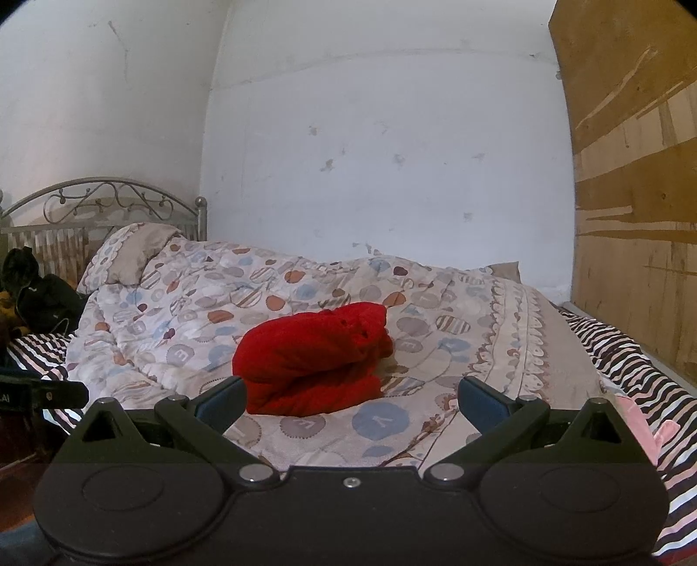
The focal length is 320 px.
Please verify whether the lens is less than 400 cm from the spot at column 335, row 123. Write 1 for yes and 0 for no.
1
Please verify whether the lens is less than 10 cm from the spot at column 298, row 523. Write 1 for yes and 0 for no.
1
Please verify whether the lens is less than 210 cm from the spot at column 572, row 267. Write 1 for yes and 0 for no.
1
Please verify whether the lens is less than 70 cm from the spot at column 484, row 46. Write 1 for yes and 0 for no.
0
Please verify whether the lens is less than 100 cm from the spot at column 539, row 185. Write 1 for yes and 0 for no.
0
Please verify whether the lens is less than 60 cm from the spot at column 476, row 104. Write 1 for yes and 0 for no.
0
